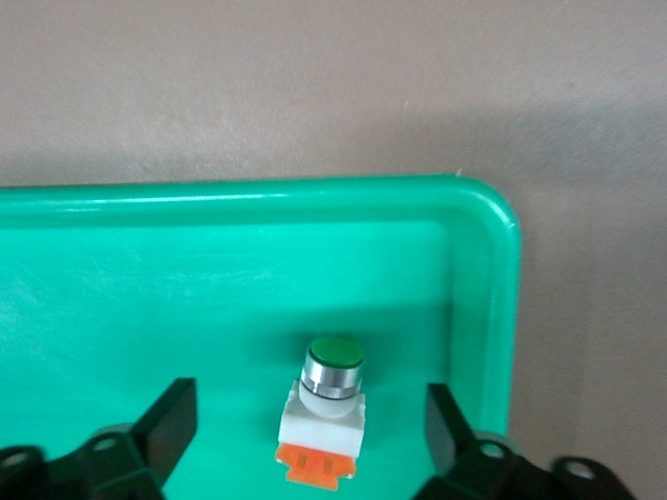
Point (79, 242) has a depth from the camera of 196 millimetres.
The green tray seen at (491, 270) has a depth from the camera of 161 millimetres.
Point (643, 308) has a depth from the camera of 183 millimetres.
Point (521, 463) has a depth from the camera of 104 millimetres.
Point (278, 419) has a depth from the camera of 211 millimetres.
